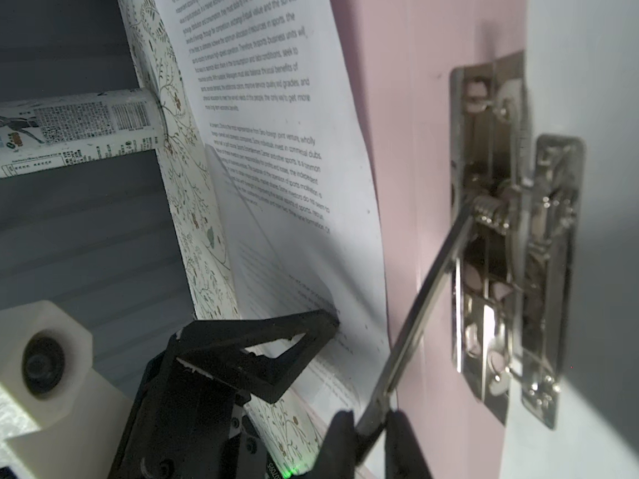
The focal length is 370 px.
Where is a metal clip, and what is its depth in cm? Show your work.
Pixel: (511, 271)
Edges: (516, 53), (516, 378)
Apparent span = 378 − 53 = 325 px
Actual span ≈ 7.9 cm
Distance from the camera = focal length × actual span ÷ apparent span = 370 × 7.9 ÷ 325 = 9.0 cm
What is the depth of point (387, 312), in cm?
14.9
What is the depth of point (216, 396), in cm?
20.0
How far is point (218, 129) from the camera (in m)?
0.253
